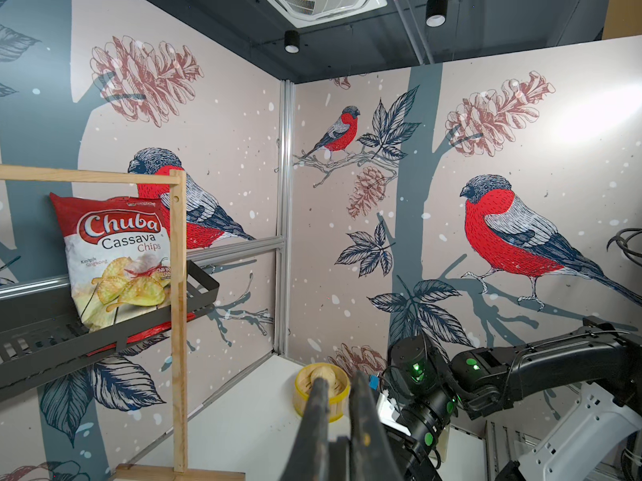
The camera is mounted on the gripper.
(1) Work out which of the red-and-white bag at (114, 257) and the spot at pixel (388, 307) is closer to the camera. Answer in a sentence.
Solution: Of the red-and-white bag at (114, 257) and the spot at pixel (388, 307), the one in front from the camera's view is the red-and-white bag at (114, 257).
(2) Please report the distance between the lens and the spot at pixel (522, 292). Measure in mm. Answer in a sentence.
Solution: The distance between the lens and the spot at pixel (522, 292) is 691 millimetres.
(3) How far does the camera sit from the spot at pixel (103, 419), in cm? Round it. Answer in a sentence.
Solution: The spot at pixel (103, 419) lies at roughly 62 centimetres from the camera.
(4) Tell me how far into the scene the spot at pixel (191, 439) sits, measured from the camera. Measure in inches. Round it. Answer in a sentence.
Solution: Looking through the camera, the spot at pixel (191, 439) is about 27 inches away.
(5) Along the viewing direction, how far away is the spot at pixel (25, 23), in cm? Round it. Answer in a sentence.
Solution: The estimated depth of the spot at pixel (25, 23) from the camera is 44 centimetres.
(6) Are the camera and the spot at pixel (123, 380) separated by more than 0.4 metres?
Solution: yes
